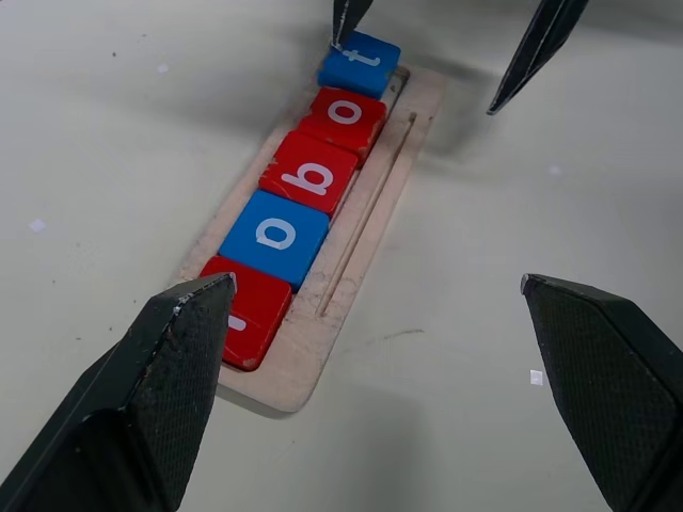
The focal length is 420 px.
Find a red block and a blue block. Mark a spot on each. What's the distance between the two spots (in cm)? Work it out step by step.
Red block: pixel (310, 171), depth ≈ 16.3 cm
Blue block: pixel (275, 237), depth ≈ 15.0 cm
Offset in the image plane ≈ 2.9 cm
Depth offset = 16.3 − 15.0 = 1.3 cm
Straight-line distance = √(offset in the image plane² + depth offset²) = √(2.9² + 1.3²) = 3.2 cm
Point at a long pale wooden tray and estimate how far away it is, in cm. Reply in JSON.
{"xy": [283, 383], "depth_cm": 13.1}
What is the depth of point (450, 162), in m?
0.181
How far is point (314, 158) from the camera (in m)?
0.166
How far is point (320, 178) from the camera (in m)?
0.162
